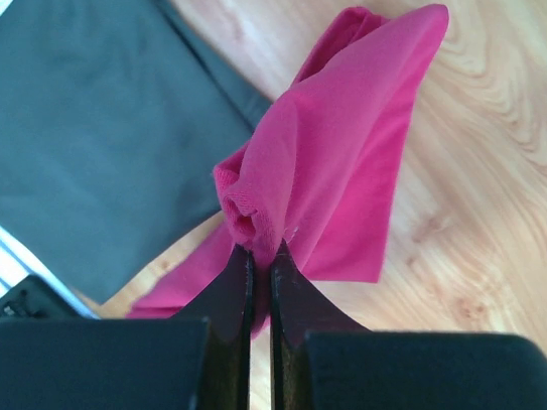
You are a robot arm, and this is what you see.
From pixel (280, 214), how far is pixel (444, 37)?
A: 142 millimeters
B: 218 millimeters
B: 218 millimeters
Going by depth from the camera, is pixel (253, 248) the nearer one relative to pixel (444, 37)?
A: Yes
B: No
A: Yes
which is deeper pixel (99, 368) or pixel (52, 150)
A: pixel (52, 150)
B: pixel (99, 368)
A: pixel (52, 150)
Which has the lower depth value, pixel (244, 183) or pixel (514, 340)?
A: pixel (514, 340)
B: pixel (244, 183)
A: pixel (514, 340)
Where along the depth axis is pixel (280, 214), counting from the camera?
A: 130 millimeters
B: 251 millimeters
A: 130 millimeters
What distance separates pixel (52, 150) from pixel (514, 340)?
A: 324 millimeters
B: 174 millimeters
A: 324 millimeters
